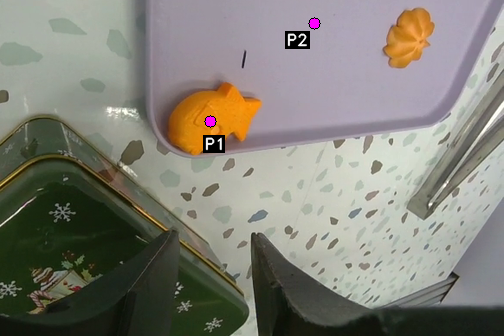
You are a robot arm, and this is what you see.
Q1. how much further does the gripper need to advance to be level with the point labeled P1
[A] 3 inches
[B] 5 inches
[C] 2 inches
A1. A

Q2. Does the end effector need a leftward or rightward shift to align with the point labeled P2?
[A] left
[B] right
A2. B

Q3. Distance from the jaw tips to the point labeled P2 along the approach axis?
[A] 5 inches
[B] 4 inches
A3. A

